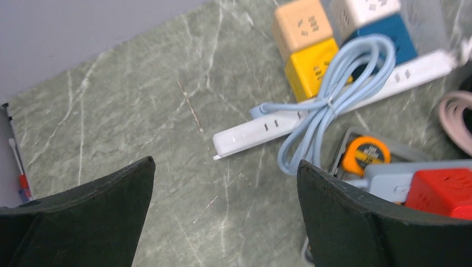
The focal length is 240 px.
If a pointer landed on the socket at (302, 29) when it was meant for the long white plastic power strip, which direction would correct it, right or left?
right

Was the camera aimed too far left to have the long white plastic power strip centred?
yes

